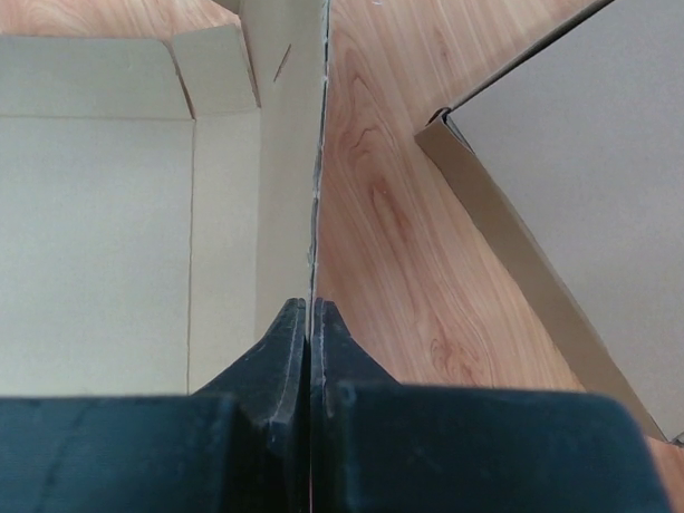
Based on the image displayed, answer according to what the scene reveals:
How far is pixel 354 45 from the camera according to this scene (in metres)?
0.36

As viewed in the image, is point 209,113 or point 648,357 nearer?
point 648,357

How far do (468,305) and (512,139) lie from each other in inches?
5.11

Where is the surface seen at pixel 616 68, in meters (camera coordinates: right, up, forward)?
(0.169, 0.116, 0.305)

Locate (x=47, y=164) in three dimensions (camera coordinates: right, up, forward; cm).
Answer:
(-22.6, 7.1, 34.9)

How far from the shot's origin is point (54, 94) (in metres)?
0.35

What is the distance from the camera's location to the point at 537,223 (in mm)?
307

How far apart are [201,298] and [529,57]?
0.28 metres

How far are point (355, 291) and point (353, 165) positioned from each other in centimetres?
9.6

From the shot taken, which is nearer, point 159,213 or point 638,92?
point 638,92

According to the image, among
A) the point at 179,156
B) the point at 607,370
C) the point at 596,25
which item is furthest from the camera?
the point at 179,156

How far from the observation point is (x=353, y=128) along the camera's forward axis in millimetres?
363

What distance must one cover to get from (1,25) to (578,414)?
1.506ft

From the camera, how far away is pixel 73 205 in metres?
0.35

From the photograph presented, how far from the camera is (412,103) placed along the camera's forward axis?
364mm

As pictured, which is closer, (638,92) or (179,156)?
(638,92)

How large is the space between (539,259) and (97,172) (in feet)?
1.05

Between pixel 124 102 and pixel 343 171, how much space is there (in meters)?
0.17

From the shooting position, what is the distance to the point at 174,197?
35.4cm

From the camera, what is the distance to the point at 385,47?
14.22 inches

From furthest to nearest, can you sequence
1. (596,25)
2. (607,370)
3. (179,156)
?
(179,156) → (607,370) → (596,25)

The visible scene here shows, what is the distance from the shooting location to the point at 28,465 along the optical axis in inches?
1.18

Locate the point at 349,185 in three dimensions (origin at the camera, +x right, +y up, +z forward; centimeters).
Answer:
(0.5, 5.4, 36.5)
